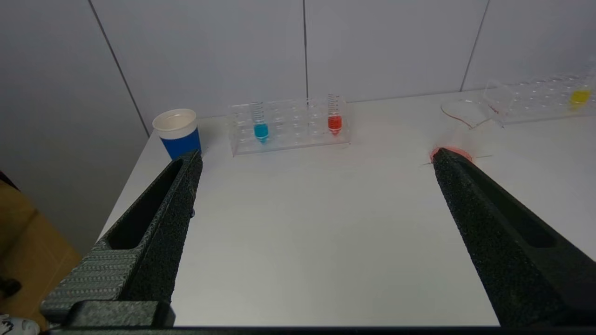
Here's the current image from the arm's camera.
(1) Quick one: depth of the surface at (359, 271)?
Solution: approx. 38.4 centimeters
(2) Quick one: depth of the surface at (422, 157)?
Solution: approx. 54.8 centimeters
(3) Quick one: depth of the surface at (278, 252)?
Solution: approx. 41.4 centimeters
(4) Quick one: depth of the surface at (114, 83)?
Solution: approx. 66.6 centimeters
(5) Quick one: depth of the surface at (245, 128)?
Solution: approx. 61.2 centimeters
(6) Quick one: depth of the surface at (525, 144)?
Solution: approx. 55.4 centimeters
